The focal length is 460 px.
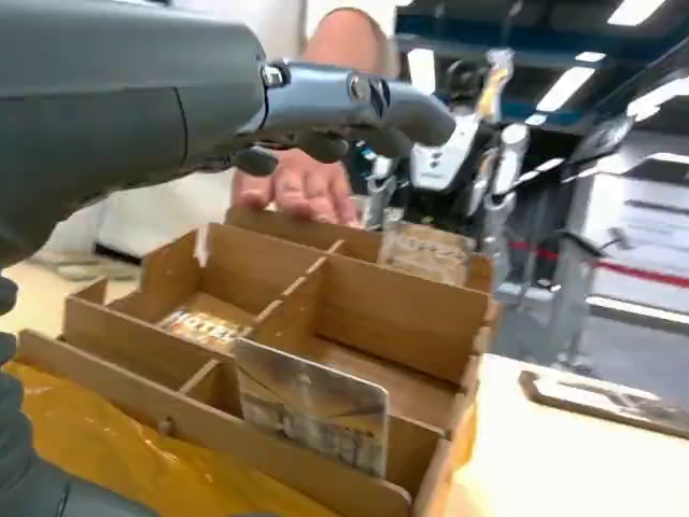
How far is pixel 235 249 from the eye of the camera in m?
0.315

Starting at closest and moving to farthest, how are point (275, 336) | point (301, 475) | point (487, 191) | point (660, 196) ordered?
point (301, 475) < point (275, 336) < point (487, 191) < point (660, 196)

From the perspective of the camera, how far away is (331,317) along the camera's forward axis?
0.290 metres

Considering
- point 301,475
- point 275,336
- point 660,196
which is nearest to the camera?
point 301,475

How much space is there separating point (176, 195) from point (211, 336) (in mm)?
448

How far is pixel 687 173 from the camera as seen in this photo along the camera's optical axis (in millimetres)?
5226

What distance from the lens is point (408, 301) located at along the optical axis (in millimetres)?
270

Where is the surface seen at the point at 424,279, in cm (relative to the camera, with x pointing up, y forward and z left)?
(-1.2, 26.4, -4.5)

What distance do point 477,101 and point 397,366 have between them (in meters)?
1.937

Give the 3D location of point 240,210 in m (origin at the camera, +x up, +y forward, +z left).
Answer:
(0.035, 0.339, 0.077)

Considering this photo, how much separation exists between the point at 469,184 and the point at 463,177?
0.138 feet

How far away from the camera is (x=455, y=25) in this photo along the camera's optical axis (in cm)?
396.4

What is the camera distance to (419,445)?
173 mm

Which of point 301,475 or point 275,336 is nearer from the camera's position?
point 301,475

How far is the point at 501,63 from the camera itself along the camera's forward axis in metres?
1.913

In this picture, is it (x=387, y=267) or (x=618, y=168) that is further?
(x=618, y=168)

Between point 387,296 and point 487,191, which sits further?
point 487,191

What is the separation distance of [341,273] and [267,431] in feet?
0.432

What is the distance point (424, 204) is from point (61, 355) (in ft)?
6.569

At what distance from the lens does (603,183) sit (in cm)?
546.9

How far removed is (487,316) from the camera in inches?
9.90

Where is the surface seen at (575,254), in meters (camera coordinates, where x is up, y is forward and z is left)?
(0.026, 3.182, -1.576)

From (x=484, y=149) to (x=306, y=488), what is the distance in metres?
1.969
